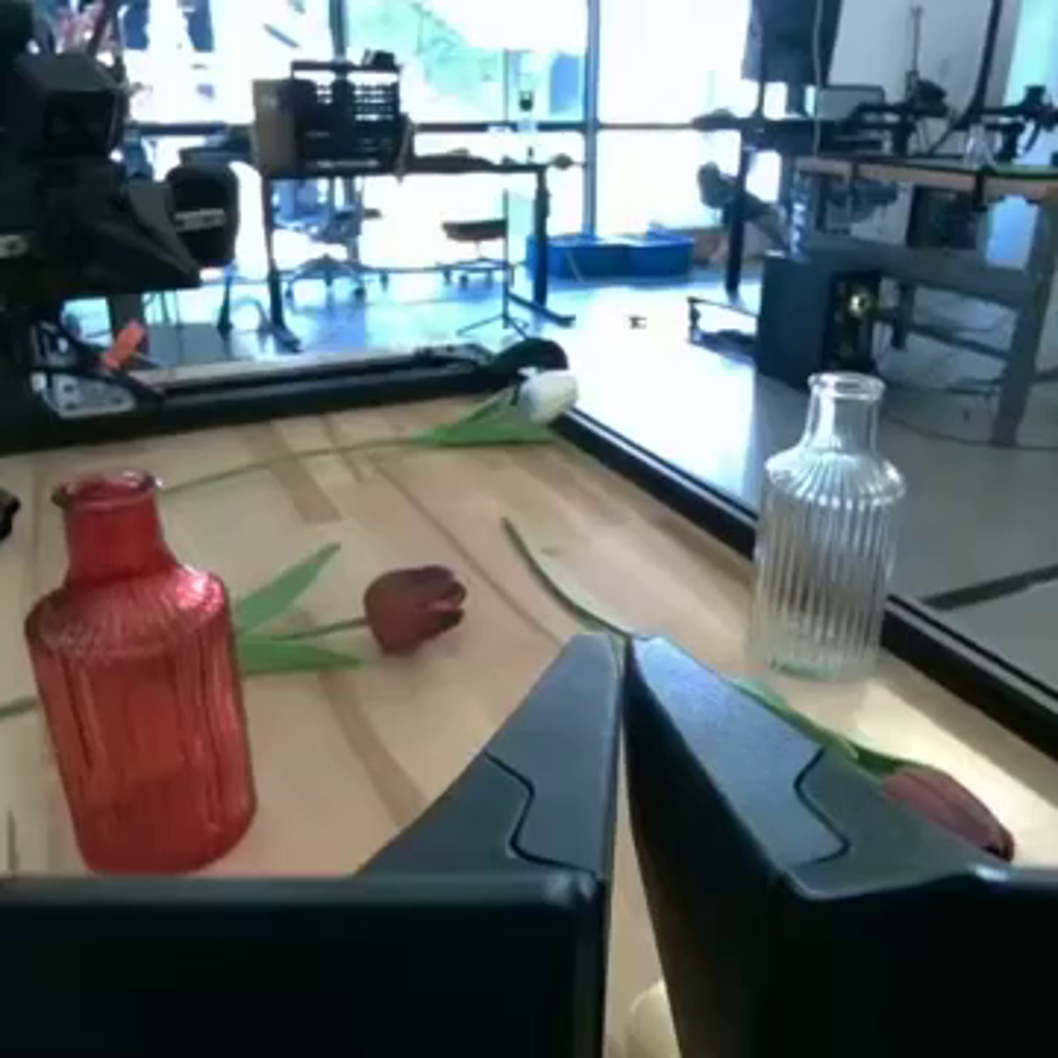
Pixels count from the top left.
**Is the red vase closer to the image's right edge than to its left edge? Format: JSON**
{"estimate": "no"}

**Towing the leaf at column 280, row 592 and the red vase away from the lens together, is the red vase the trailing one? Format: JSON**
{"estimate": "yes"}

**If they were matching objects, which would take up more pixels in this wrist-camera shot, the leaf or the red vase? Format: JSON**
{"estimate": "the red vase"}

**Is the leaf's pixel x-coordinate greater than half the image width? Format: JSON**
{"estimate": "no"}

